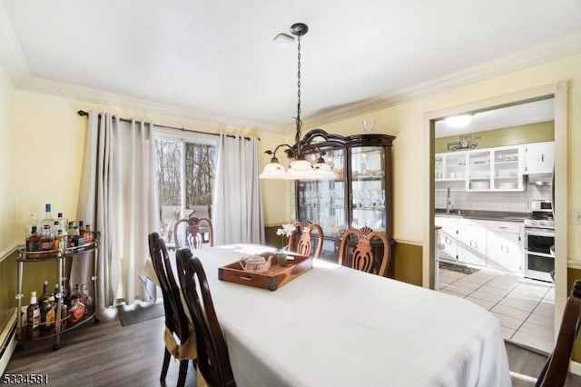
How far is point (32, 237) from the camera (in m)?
2.39
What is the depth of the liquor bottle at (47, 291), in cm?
252.7
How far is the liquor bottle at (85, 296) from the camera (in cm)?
271.1
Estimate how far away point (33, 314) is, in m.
2.38
